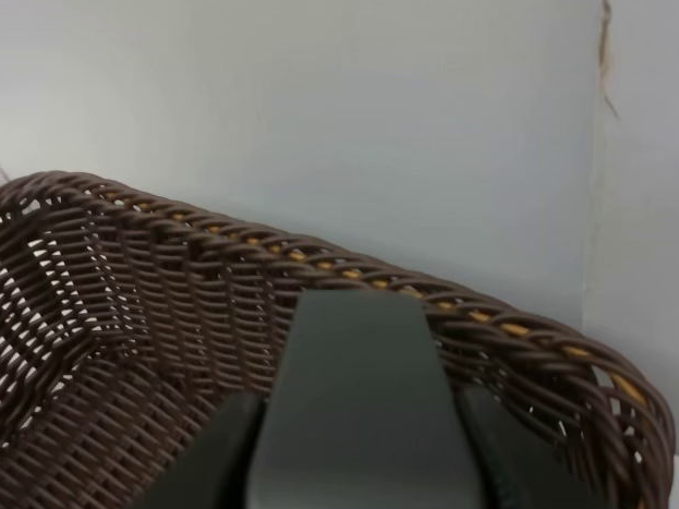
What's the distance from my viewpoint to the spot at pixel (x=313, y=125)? 0.262 meters
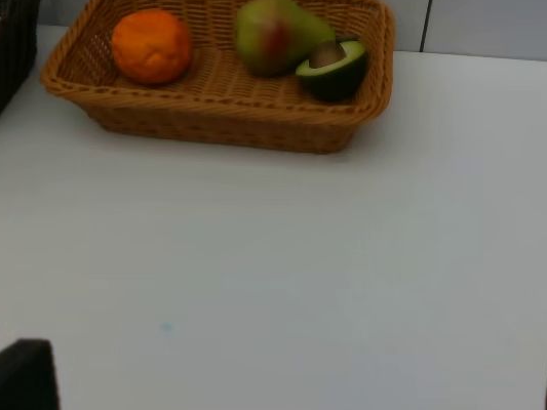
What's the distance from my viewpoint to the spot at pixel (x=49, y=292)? 0.464 meters
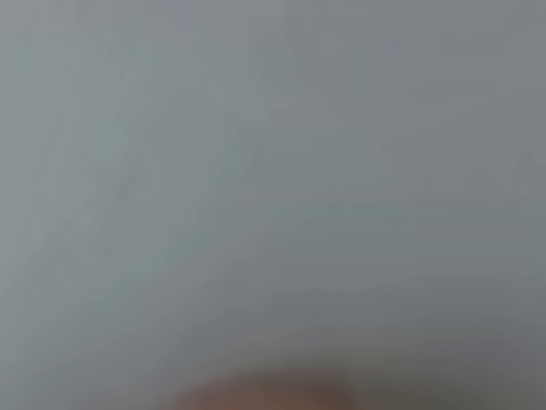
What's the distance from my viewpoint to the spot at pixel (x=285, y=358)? 0.160 meters
